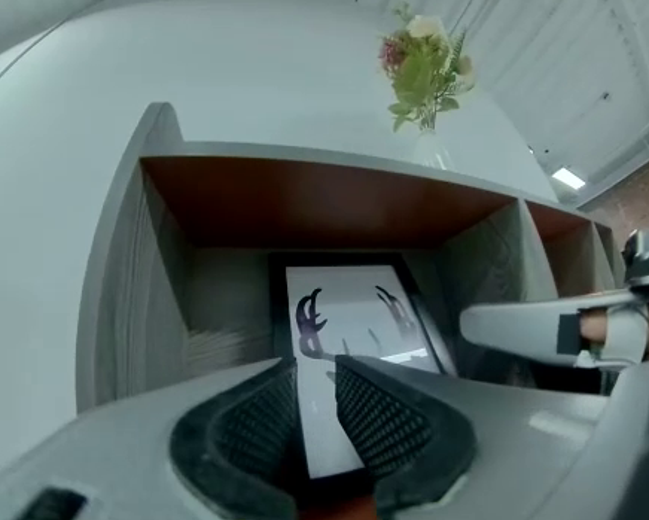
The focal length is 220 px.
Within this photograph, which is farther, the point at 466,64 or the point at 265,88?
the point at 265,88

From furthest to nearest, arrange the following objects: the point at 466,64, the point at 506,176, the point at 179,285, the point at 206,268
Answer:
the point at 506,176 → the point at 466,64 → the point at 206,268 → the point at 179,285

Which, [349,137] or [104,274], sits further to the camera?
[349,137]

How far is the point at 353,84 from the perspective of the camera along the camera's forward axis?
0.403 meters

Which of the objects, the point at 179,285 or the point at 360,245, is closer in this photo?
the point at 179,285

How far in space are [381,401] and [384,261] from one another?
7.08 inches

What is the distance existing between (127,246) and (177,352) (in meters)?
0.104

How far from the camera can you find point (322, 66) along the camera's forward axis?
1.331ft

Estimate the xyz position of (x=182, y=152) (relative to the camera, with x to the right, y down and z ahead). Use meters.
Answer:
(-0.075, -0.057, 0.098)

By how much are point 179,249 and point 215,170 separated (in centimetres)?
8.8

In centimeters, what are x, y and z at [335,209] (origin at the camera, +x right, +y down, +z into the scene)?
(0.9, -3.9, 16.9)

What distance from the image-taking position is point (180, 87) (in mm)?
285

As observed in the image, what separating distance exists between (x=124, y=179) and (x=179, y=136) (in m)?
0.080

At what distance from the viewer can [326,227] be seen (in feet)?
0.641

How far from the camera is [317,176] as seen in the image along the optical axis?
0.428ft

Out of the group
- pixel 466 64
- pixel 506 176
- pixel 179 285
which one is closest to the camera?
pixel 179 285

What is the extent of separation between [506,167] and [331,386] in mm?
654

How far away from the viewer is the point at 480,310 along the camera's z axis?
12.6cm

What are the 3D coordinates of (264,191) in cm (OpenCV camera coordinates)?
(-3.9, -4.4, 13.8)

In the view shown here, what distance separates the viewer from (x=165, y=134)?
0.388 ft

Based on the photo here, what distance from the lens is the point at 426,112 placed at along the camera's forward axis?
0.252 m

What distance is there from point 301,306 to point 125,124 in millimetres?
373

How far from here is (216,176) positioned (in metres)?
0.118
